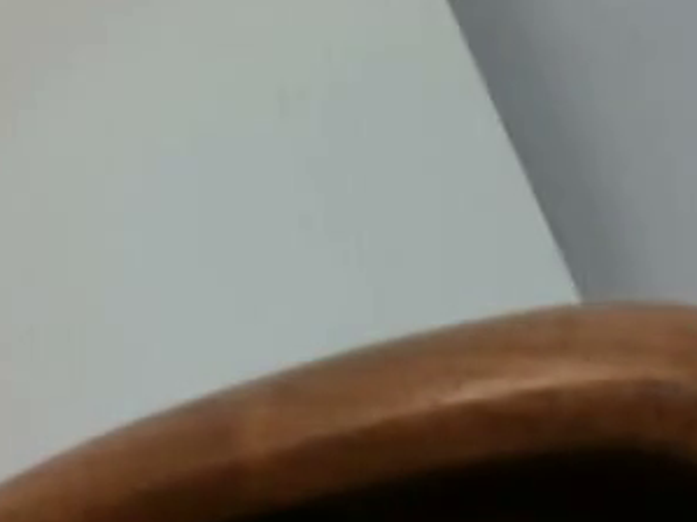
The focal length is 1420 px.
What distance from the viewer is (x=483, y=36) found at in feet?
2.06

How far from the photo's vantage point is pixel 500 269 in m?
0.60

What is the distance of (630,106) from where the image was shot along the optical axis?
602 mm

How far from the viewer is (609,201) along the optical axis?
2.090 ft

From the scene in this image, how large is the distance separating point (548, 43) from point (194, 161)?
7.60 inches

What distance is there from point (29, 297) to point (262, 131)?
11.9cm

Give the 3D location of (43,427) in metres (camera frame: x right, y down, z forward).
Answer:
(-0.093, 0.051, 0.429)

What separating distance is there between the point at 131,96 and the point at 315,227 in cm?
9.2

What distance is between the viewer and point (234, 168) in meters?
0.50

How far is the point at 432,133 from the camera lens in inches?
22.87

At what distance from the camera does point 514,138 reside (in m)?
0.65

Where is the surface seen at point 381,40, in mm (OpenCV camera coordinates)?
(13, -86, 563)

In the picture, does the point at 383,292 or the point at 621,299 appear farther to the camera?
the point at 621,299

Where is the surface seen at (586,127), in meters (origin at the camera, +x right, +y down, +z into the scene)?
(0.103, -0.058, 0.622)

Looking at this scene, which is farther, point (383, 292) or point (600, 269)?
point (600, 269)

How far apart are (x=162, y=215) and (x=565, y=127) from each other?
8.89 inches

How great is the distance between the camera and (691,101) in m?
0.58

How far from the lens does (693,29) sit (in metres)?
0.57

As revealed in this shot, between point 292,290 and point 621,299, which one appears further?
point 621,299

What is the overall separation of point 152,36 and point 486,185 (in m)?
0.18

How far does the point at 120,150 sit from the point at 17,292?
63 mm
